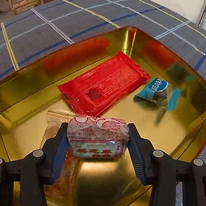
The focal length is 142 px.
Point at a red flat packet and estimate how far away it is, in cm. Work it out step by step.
Position in the image: (103, 83)
Opposite edges: (93, 67), (117, 101)
Size in the image = sqrt((117 - 93)^2 + (101 - 67)^2) = 42 px
Physical size ≈ 5.5 cm
Distance = focal length * physical size / size in the image = 142 * 5.5 / 42 = 18.6 cm
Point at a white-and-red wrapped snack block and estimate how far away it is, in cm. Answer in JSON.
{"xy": [98, 137], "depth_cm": 10.2}
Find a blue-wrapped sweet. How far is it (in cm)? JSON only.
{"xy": [158, 93], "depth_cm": 15.4}
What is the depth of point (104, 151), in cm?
10.8
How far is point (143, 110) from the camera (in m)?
0.172
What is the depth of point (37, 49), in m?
0.240
